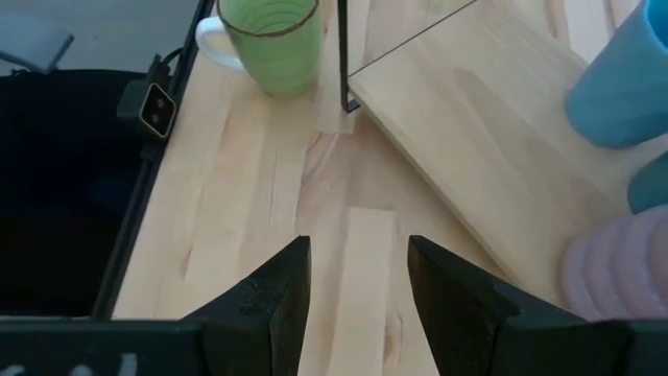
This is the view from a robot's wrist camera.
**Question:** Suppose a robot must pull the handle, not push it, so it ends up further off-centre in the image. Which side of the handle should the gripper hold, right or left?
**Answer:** left

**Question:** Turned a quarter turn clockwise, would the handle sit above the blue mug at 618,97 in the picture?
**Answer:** yes

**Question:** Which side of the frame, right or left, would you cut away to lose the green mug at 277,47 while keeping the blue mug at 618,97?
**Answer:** left

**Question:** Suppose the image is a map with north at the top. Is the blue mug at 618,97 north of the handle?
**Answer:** no

